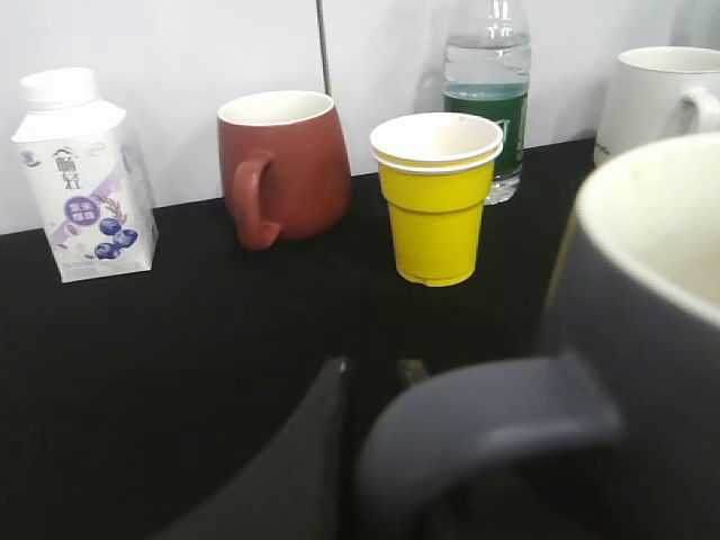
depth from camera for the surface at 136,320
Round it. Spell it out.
Thirty-one centimetres

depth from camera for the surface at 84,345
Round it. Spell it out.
Twenty-nine centimetres

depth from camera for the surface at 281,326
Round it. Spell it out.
Twenty-nine centimetres

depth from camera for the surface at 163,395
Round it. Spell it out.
Twenty-six centimetres

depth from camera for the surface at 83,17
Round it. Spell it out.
Thirty-seven centimetres

